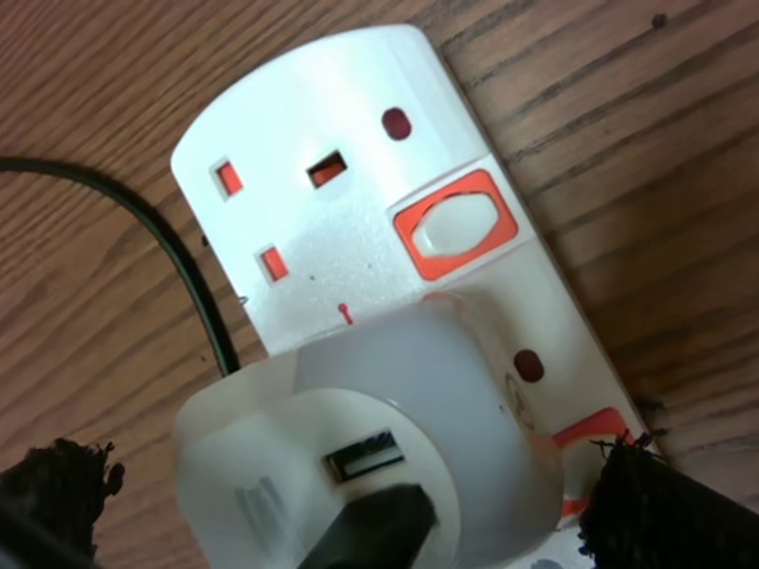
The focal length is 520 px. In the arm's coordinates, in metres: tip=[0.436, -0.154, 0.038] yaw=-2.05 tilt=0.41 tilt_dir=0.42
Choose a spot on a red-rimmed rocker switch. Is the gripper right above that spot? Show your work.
Red-rimmed rocker switch: pixel (453, 225)
Spot straight below the gripper: (353, 470)
Gap right in the image ≈ 0.014 m
Gap up in the image ≈ 0.044 m
Image right, in the arm's axes = (cos(yaw), sin(yaw)) = (cos(-2.05), sin(-2.05)) = (-0.461, -0.887)
Image up, in the arm's axes = (-sin(yaw), cos(yaw)) = (0.887, -0.461)
Move = gap right × image right + gap up × image up = 0.014 × (-0.461, -0.887) + 0.044 × (0.887, -0.461) = (0.033, -0.033) m
Target = tip + move = (0.436, -0.154) + (0.033, -0.033) = (0.469, -0.187) m
Distance to move = √(0.033² + (-0.033)²) = 0.047 m
Lined up (within 0.02 m)? 0.047 ≥ 0.02, so no
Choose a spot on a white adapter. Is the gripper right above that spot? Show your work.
White adapter: pixel (375, 397)
Spot straight below the gripper: (353, 470)
Gap right in the image ≈ 0.009 m
Gap up in the image ≈ 0.022 m
Image right, in the arm's axes = (cos(yaw), sin(yaw)) = (cos(-2.05), sin(-2.05)) = (-0.461, -0.887)
Image up, in the arm's axes = (-sin(yaw), cos(yaw)) = (0.887, -0.461)
Move = gap right × image right + gap up × image up = 0.009 × (-0.461, -0.887) + 0.022 × (0.887, -0.461) = (0.015, -0.018) m
Target = tip + move = (0.436, -0.154) + (0.015, -0.018) = (0.451, -0.172) m
Distance to move = √(0.015² + (-0.018)²) = 0.023 m
Lined up (within 0.02 m)? 0.023 ≥ 0.02, so no
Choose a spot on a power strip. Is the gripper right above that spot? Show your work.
Power strip: pixel (329, 111)
Spot straight below the gripper: (353, 470)
Gap right in the image ≈ -0.012 m
Gap up in the image ≈ 0.067 m
Image right, in the arm's axes = (cos(yaw), sin(yaw)) = (cos(-2.05), sin(-2.05)) = (-0.461, -0.887)
Image up, in the arm's axes = (-sin(yaw), cos(yaw)) = (0.887, -0.461)
Move = gap right × image right + gap up × image up = -0.012 × (-0.461, -0.887) + 0.067 × (0.887, -0.461) = (0.065, -0.020) m
Target = tip + move = (0.436, -0.154) + (0.065, -0.020) = (0.501, -0.174) m
Distance to move = √(0.065² + (-0.020)²) = 0.068 m
Lined up (within 0.02 m)? 0.068 ≥ 0.02, so no
